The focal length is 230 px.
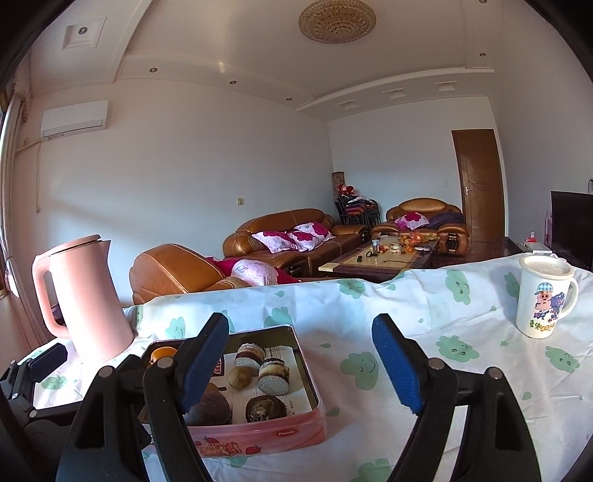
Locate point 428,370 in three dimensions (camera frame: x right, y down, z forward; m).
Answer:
(0.049, 0.044, 0.069)

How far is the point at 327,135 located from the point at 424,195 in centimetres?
241.5

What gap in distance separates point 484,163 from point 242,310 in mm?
4577

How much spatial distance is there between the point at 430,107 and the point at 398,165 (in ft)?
4.74

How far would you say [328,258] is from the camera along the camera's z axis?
2.65 m

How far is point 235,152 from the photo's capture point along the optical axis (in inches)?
110.71

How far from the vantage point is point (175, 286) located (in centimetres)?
107.9

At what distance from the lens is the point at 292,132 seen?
3658 millimetres

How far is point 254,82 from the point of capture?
8.447 ft

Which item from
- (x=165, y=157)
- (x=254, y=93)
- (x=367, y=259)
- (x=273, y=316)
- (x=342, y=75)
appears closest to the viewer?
(x=273, y=316)

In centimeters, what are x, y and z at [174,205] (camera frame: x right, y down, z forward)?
(-138.6, -55.6, 221.1)

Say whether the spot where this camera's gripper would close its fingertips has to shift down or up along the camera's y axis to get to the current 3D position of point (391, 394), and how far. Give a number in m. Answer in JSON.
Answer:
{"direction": "down", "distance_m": 0.104}

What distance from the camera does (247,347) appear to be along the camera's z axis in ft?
0.83

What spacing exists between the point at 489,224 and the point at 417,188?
1.58 m

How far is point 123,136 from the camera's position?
64.50 inches

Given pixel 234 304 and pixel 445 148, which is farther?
pixel 445 148

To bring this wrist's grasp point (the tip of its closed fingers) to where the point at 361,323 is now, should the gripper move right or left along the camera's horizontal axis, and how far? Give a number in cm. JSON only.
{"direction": "right", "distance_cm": 8.7}

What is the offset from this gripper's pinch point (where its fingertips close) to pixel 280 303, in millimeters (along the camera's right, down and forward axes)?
(-29, 36, 205)

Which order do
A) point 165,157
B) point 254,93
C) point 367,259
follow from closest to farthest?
point 367,259, point 165,157, point 254,93

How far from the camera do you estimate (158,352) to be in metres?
0.20

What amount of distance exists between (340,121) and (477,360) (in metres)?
5.09

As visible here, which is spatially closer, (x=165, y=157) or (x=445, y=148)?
(x=165, y=157)

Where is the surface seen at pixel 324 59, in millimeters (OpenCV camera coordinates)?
(347, -2637, 2213)

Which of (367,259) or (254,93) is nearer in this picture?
(367,259)

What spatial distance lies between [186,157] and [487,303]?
287.0cm

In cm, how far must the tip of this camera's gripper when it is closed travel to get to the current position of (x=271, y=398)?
11.7

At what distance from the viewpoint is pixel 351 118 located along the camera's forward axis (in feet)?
13.38
